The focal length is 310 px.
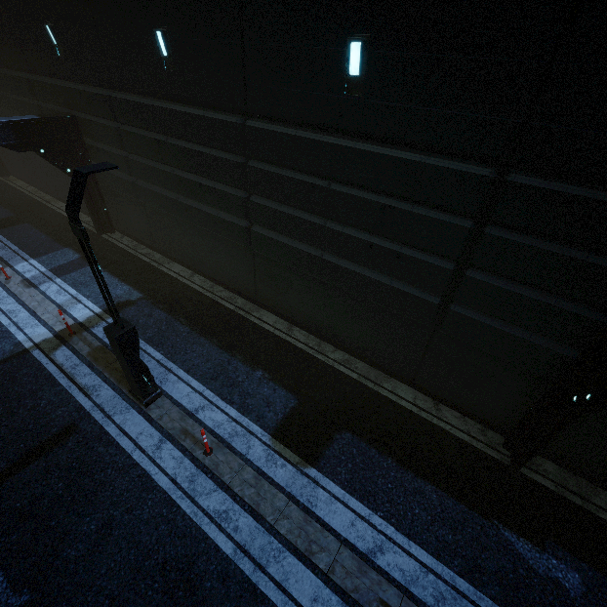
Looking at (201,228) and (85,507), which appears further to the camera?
(201,228)

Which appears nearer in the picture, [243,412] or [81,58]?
[243,412]

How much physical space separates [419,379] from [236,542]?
232 inches

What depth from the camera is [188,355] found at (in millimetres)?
9431

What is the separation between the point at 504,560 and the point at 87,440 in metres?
9.11

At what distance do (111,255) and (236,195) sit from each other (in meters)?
7.80

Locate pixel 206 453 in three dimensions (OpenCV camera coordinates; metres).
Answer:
(-2.22, 3.43, 7.18)

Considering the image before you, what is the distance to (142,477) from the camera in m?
6.74

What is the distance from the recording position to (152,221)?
1309cm

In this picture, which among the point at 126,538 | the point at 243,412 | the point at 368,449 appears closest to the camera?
the point at 126,538

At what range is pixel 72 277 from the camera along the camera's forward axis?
12.1 m

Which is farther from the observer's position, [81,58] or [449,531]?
[81,58]

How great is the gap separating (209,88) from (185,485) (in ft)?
31.4

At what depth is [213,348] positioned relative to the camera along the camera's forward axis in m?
9.69

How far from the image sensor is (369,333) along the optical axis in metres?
9.07

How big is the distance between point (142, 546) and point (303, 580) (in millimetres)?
3017

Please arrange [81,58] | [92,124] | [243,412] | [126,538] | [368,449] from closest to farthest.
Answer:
[126,538], [368,449], [243,412], [81,58], [92,124]

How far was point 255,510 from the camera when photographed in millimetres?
6385

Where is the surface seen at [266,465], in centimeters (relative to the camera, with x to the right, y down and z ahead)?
(-83, 368, 708)

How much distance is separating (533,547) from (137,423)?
8.94 m

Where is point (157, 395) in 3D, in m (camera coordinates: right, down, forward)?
(-3.78, 2.39, 8.11)

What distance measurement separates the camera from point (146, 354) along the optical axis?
937cm

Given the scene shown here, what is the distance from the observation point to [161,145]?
10022mm
